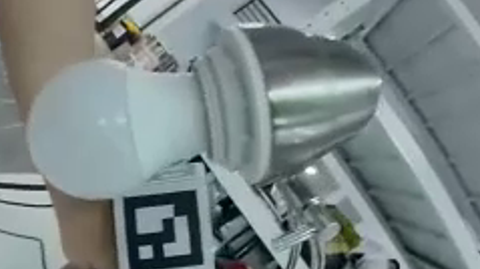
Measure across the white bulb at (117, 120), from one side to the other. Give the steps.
Actual size ≈ 4.3 cm
Edge pixels: (117, 63), (117, 195)
Apparent size = 195 - 63 = 132 px
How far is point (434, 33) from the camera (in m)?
0.844
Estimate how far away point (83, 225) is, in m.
0.212
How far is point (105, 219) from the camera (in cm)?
21.4
